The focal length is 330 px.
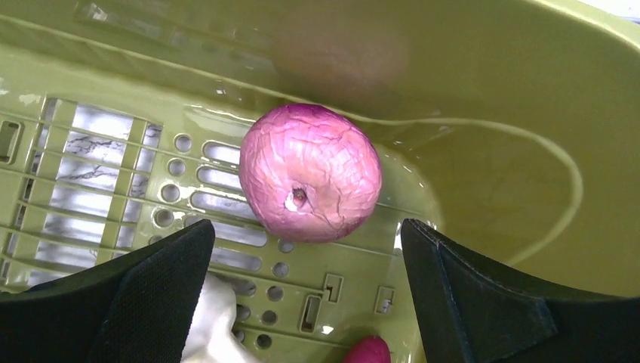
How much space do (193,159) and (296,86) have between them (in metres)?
0.089

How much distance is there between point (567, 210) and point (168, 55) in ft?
0.618

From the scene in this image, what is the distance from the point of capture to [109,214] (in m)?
0.197

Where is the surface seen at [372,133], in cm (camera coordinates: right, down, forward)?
(2.9, -3.1, 19.4)

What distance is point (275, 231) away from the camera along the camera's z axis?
0.171 m

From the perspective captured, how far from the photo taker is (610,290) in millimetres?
115

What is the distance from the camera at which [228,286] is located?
0.194 metres

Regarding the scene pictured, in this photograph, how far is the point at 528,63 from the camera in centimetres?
9.4

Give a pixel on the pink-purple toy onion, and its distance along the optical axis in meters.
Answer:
(311, 172), 0.150 meters

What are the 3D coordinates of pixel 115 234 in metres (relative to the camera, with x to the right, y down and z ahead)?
(-0.127, 0.030, 0.198)

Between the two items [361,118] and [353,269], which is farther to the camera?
[353,269]

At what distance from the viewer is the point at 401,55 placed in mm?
110

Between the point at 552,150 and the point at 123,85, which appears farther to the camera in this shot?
the point at 123,85

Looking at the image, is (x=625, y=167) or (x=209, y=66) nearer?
(x=625, y=167)

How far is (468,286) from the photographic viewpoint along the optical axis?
0.084 m

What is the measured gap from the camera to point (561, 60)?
89mm

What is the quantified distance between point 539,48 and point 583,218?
7.5 cm

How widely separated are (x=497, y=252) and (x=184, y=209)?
0.184m

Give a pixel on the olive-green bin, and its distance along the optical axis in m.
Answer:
(491, 68), 0.102 m
